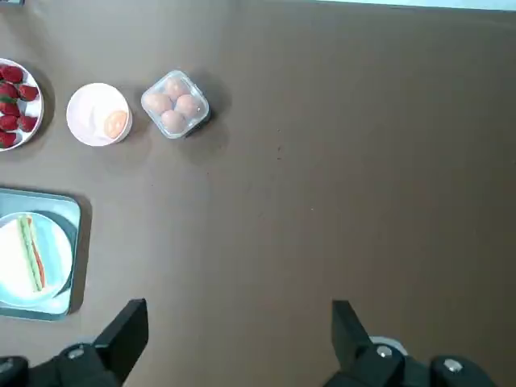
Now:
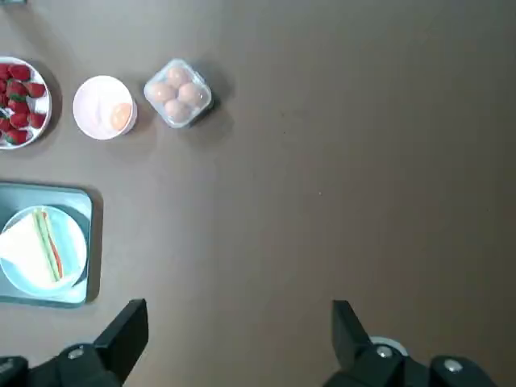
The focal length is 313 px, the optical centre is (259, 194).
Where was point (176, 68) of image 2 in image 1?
[175, 80]
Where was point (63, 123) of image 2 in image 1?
[54, 128]
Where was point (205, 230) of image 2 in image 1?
[197, 242]
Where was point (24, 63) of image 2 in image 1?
[17, 65]
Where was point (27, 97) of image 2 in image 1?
[19, 99]
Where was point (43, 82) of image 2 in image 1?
[36, 85]
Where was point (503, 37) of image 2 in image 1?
[488, 68]
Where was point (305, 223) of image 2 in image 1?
[297, 239]
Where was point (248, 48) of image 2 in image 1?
[247, 64]
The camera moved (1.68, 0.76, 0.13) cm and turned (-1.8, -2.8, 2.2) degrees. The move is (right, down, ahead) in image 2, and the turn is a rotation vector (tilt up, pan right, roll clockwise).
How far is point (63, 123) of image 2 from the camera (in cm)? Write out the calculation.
Same point in image 1: (54, 128)
Lens distortion: small
Without the rotation = (54, 128) rotated by (1.8, 2.8, -2.2) degrees = (71, 127)
Disparity in x = 71 − 63 = 8 px, too small to triangulate
Estimated depth ≈ 64.0 cm
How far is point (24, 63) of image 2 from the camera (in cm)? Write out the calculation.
Same point in image 1: (17, 65)
Lens distortion: small
Without the rotation = (17, 65) rotated by (1.8, 2.8, -2.2) degrees = (33, 67)
Disparity in x = 33 − 24 = 9 px, too small to triangulate
Estimated depth ≈ 61.7 cm
